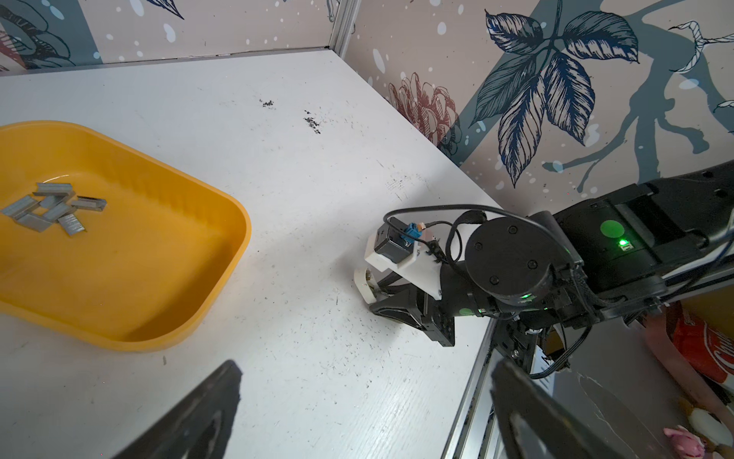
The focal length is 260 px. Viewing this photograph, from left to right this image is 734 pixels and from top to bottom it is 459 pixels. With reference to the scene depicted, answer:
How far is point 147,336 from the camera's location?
0.252 meters

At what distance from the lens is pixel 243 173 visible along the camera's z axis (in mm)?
404

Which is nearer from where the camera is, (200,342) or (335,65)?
(200,342)

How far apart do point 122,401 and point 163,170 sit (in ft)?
0.687

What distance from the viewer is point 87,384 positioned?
0.223 metres

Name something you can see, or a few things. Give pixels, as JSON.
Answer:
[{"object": "staples", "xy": [51, 206]}, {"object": "red packet", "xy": [703, 345]}]

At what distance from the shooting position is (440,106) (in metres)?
0.699

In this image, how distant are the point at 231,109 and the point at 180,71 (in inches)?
4.43

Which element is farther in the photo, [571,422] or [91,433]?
[91,433]

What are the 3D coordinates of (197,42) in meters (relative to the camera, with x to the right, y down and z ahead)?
(-0.340, -0.342, 0.520)

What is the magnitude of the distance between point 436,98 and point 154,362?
73.9 cm

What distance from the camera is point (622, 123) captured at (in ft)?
1.640

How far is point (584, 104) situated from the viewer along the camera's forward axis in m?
0.520

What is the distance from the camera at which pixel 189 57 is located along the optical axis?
51.6cm

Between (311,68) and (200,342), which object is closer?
(200,342)

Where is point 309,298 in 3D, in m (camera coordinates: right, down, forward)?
(-0.074, 0.092, 0.340)

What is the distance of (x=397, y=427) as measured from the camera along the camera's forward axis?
0.988ft

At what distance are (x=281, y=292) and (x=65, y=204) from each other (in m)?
0.247
